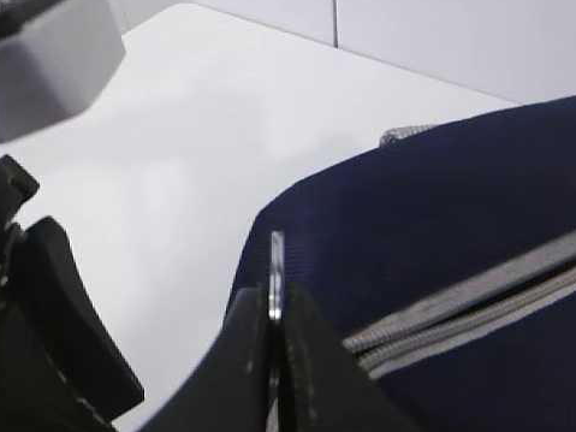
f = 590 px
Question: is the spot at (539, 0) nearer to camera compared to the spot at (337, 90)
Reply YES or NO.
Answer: YES

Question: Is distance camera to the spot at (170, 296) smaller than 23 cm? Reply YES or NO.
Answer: NO

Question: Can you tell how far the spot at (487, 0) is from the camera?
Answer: 54.4 cm

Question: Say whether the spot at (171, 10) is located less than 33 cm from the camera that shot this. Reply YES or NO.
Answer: NO

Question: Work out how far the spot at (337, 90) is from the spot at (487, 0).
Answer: 16.7 cm

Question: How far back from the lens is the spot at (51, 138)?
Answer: 61.0 cm

